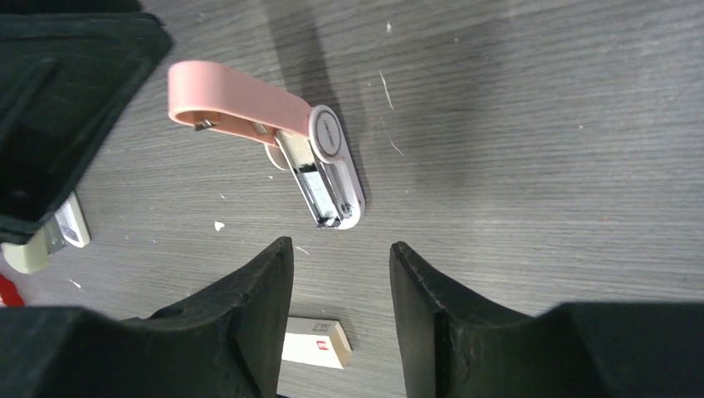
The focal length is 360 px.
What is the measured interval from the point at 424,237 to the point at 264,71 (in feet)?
0.373

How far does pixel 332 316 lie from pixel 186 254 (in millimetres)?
127

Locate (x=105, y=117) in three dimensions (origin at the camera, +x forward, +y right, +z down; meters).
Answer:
(0.124, -0.085, -0.030)

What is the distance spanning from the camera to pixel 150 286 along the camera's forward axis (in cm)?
33.3

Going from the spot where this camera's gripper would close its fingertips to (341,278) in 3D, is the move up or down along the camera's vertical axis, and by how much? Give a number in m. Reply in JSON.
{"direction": "down", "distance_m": 0.029}

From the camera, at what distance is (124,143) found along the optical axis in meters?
0.242

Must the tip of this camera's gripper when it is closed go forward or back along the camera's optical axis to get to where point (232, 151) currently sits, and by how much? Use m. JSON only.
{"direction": "forward", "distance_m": 0.057}

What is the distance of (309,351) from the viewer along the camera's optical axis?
25.0cm

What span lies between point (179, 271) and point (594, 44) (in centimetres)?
30.6

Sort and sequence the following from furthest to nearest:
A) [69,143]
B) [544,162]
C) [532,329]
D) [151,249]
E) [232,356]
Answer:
1. [151,249]
2. [544,162]
3. [69,143]
4. [232,356]
5. [532,329]

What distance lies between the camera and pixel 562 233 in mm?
154

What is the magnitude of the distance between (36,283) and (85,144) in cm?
46.7

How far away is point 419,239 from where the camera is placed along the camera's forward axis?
18.5 centimetres

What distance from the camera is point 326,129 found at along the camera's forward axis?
157 mm

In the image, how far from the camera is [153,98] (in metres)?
0.210

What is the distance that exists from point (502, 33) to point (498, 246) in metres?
0.093

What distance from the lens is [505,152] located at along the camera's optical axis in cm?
14.7

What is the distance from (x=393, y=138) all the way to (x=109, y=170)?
223 mm

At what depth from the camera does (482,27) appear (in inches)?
5.03

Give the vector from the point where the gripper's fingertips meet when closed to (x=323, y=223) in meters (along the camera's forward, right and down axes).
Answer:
(0.034, -0.009, -0.008)

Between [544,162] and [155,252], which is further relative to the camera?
[155,252]

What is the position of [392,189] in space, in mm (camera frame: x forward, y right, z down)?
(177, 22, -7)

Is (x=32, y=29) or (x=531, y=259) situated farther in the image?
(x=531, y=259)

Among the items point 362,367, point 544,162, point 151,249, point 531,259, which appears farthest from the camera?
point 151,249

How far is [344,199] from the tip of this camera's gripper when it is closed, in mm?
35

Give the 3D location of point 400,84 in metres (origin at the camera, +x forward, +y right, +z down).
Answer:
(0.149, 0.022, -0.050)

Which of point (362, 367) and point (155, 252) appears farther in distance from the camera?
point (155, 252)
